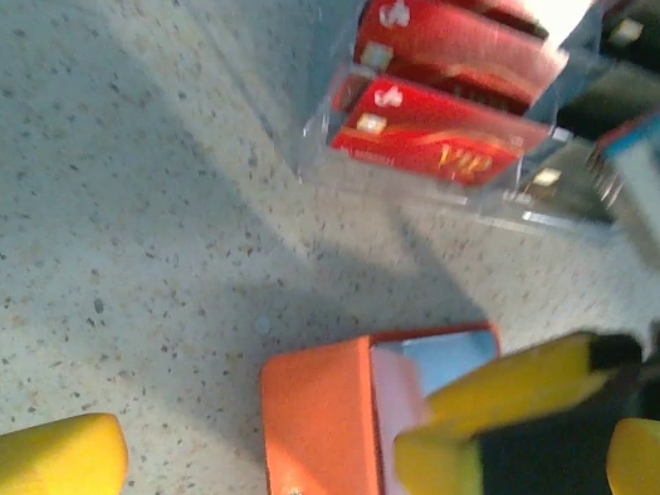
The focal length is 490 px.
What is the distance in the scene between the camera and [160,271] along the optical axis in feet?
0.654

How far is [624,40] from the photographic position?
209 mm

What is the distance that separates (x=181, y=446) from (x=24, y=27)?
0.172 metres

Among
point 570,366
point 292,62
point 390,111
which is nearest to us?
point 570,366

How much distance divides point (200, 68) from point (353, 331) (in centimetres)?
13.3

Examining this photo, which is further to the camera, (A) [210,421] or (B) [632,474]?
(A) [210,421]

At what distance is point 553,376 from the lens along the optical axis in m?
0.154

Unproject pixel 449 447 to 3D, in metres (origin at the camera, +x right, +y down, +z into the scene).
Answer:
(0.029, 0.049, 0.116)

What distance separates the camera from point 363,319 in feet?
0.745

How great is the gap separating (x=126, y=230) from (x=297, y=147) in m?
0.081

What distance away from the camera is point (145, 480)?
0.618 ft

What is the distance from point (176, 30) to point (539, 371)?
196 mm

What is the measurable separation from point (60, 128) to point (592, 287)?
281mm

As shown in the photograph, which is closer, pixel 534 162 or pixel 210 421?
pixel 210 421

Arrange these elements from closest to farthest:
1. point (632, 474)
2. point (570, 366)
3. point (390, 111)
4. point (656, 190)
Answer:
point (632, 474), point (656, 190), point (570, 366), point (390, 111)

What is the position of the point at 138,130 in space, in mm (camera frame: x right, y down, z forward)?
(-77, -47, 203)

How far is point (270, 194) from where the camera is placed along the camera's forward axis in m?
0.219

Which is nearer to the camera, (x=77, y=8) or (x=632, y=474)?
(x=632, y=474)

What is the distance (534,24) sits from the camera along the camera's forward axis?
19.0cm

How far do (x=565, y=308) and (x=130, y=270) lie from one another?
227 mm

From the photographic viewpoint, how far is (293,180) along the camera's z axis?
0.223m

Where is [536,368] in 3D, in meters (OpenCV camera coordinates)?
(0.068, 0.040, 0.156)

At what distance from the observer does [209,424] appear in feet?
0.652
